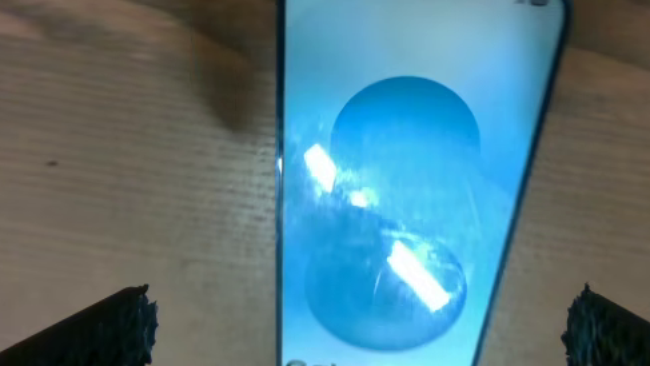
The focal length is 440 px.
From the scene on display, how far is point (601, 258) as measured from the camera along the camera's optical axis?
141 mm

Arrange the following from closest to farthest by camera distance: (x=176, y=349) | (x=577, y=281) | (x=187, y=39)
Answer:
1. (x=187, y=39)
2. (x=577, y=281)
3. (x=176, y=349)

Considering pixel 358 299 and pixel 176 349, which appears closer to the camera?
pixel 358 299

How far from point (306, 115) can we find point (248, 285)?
0.07m

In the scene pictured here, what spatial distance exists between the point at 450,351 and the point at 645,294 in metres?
0.07

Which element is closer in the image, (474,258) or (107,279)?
(474,258)

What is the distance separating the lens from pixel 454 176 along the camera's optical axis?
0.12m

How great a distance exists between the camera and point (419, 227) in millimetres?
133

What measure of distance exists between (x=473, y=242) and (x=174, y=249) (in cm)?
10.1

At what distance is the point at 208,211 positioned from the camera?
148 mm

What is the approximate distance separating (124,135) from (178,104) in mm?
21

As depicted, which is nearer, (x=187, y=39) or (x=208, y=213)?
(x=187, y=39)

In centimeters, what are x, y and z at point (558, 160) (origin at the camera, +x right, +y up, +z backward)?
(7.2, 0.7, -12.7)

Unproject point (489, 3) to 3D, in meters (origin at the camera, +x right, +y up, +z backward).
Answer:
(0.040, 0.044, -0.101)

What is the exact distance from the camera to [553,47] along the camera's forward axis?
104mm

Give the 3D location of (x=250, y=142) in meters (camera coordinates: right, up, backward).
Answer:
(-0.022, 0.013, -0.135)

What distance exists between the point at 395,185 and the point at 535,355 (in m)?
0.10

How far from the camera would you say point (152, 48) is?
12.5cm

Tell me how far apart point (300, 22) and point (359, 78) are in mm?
21

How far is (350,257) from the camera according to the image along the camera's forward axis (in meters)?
0.14

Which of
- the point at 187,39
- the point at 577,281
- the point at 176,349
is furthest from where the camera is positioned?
the point at 176,349

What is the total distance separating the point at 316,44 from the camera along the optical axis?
0.366 ft

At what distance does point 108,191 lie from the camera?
0.15 meters
